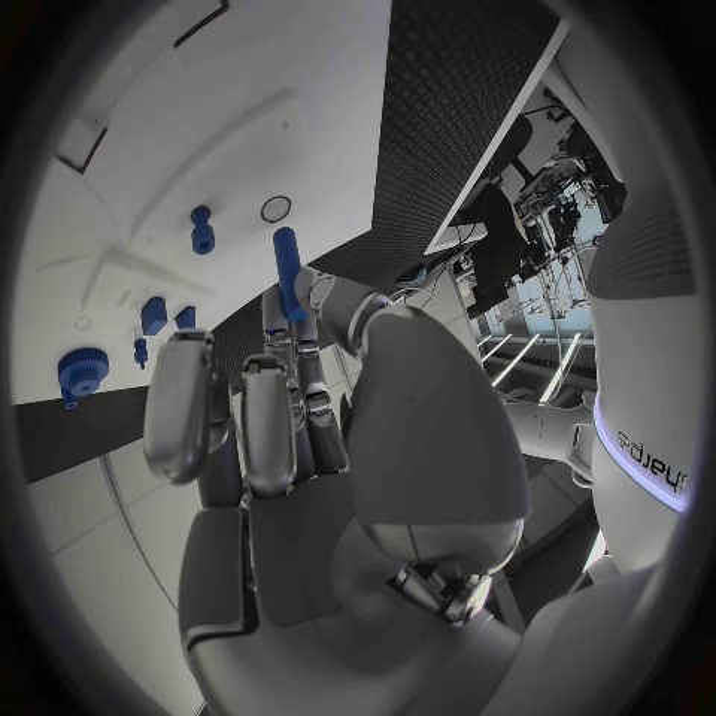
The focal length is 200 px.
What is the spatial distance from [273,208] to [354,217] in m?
0.093

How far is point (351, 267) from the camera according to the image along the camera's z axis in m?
0.320

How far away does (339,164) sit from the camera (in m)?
0.117

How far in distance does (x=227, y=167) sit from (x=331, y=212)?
0.335 feet

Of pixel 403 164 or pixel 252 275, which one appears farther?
pixel 252 275

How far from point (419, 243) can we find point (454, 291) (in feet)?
3.652

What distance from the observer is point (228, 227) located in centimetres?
10.9

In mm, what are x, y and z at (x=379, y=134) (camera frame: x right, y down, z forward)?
(18, -127, 110)

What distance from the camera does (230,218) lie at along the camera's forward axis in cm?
10.4

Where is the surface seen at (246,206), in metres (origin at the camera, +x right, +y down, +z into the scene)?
(-0.068, -0.076, 0.104)

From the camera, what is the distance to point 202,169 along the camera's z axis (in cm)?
6.5

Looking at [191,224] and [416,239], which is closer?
[191,224]

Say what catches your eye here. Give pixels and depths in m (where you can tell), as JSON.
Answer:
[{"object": "blue peg", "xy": [202, 227], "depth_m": 0.082}, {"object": "blue pin", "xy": [285, 272]}]

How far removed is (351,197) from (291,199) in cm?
5.8

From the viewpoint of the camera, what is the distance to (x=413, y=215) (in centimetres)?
24.9

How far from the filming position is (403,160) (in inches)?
5.67

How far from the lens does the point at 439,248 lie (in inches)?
18.82

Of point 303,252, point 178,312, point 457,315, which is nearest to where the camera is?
point 178,312
